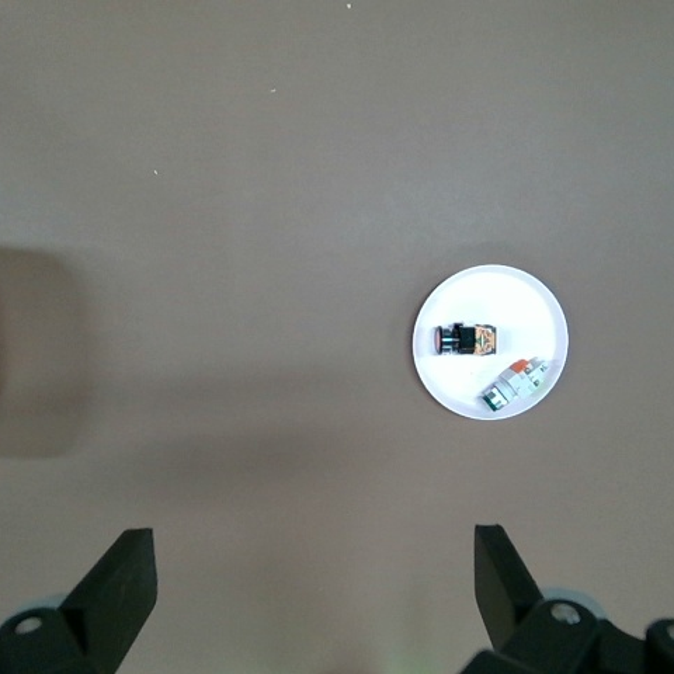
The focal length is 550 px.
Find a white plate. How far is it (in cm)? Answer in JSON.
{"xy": [497, 295], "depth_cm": 64.8}
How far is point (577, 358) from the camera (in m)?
0.661
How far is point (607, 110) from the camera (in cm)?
63.1
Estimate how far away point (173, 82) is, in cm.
62.4
